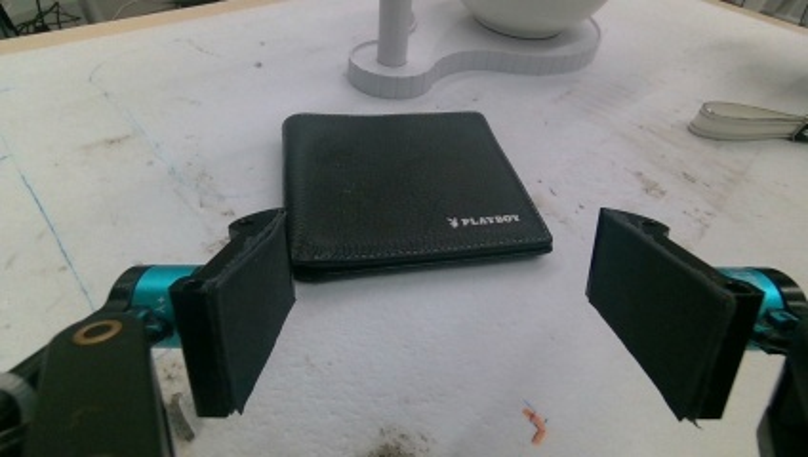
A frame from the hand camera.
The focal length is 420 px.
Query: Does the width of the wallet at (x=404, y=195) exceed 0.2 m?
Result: no
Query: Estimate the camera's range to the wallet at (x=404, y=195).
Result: 0.19 m
